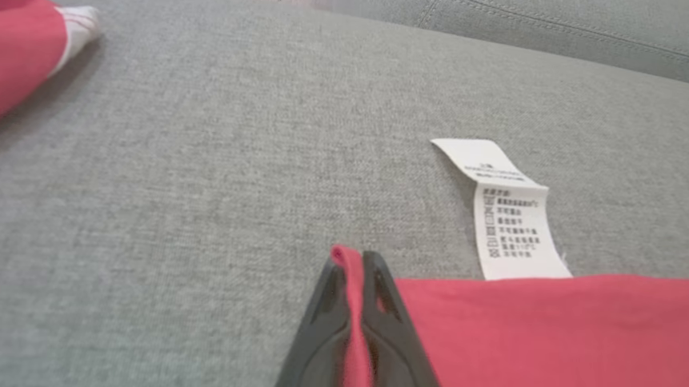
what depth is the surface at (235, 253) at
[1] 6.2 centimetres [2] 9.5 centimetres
2

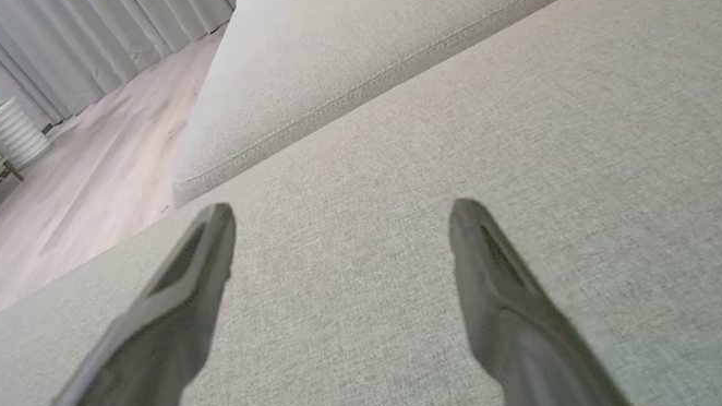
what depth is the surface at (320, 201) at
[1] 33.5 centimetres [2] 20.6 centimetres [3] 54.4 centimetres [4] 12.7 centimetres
1

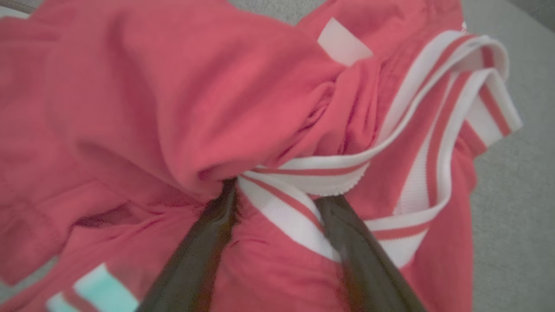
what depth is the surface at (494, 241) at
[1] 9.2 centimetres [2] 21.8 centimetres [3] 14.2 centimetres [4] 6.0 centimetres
3

